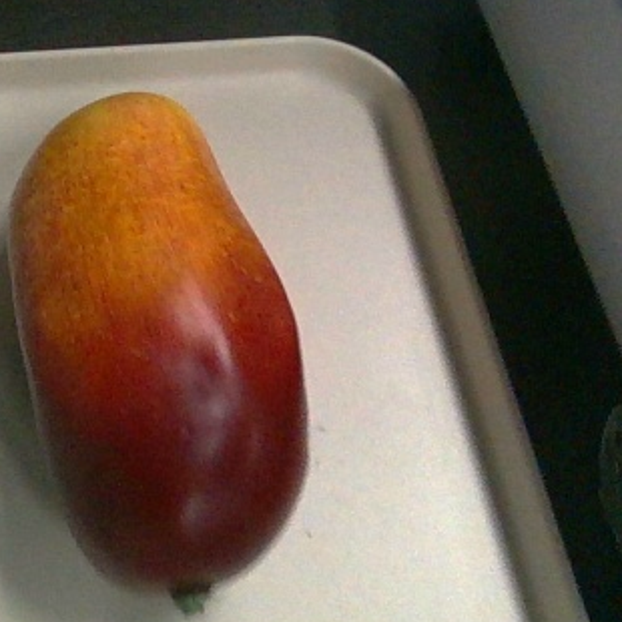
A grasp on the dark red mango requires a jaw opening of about 0.056 metres.
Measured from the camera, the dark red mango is 0.154 metres away.
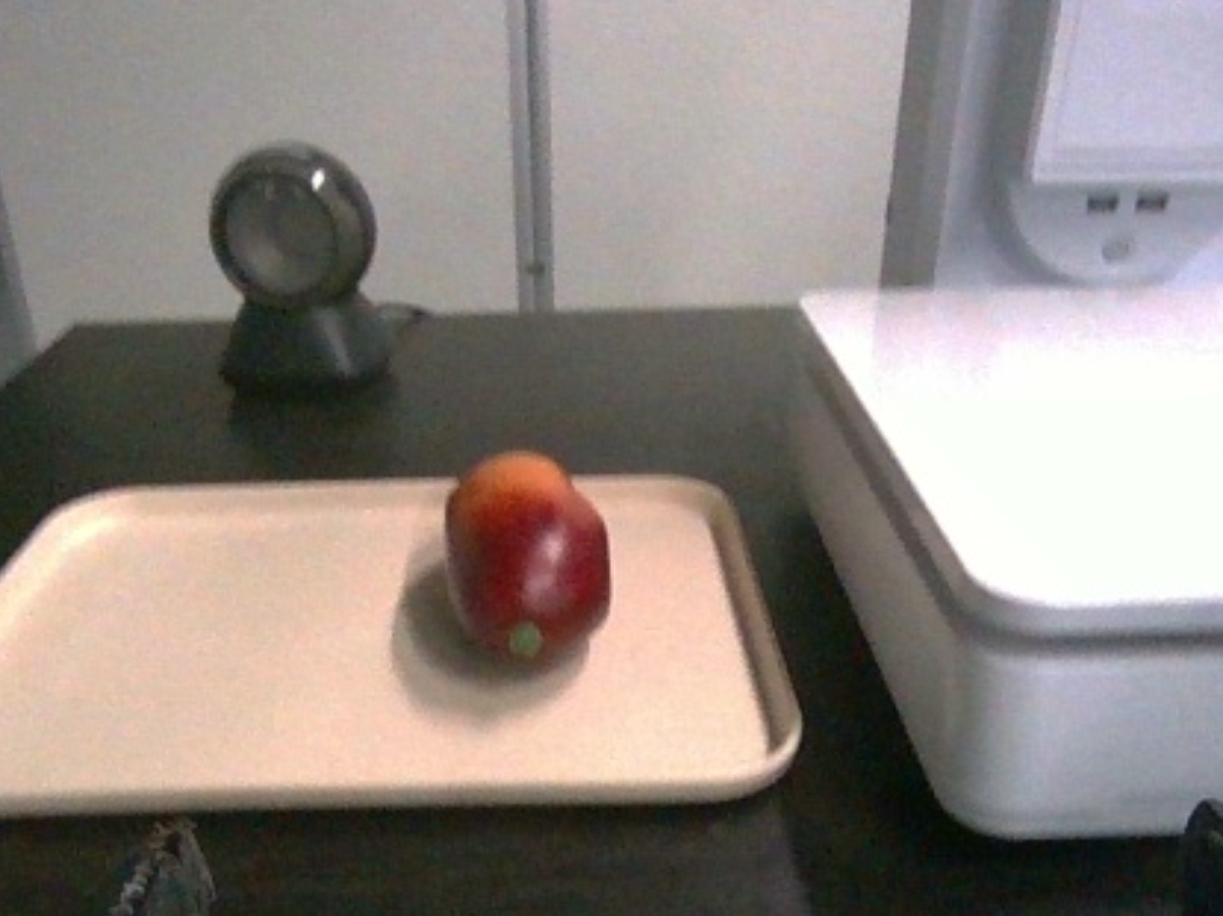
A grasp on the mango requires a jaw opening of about 0.056 metres.
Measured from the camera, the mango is 0.402 metres away.
